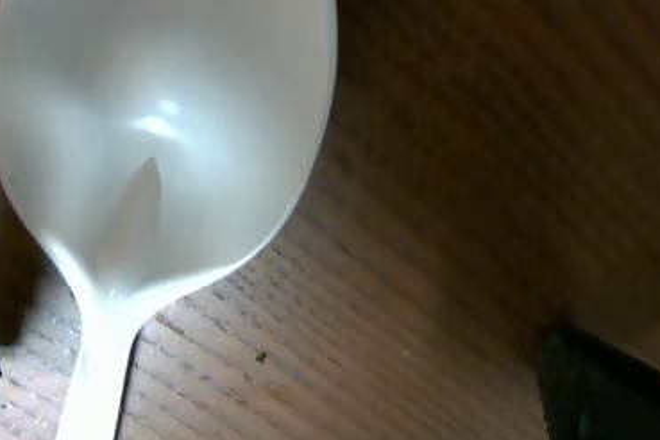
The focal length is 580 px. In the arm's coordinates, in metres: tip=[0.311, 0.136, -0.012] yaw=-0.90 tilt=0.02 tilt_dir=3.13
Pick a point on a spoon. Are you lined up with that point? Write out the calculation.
Spoon: at (161, 79)
Going straight down, the gripper lands at: (254, 346)
Gap right in the image ≈ -0.011 m
Gap up in the image ≈ 0.049 m
Image right, in the arm's axes = (cos(yaw), sin(yaw)) = (cos(-0.90), sin(-0.90)) = (0.622, -0.783)
Image up, in the arm's axes = (-sin(yaw), cos(yaw)) = (0.783, 0.622)
Move = gap right × image right + gap up × image up = -0.011 × (0.622, -0.783) + 0.049 × (0.783, 0.622) = (0.032, 0.039) m
New position = tip + move = (0.311, 0.136) + (0.032, 0.039) = (0.343, 0.175) m
Length of the move = √(0.032² + 0.039²) = 0.050 m
Lined up (within 0.02 m)? 0.050 ≥ 0.02, so no
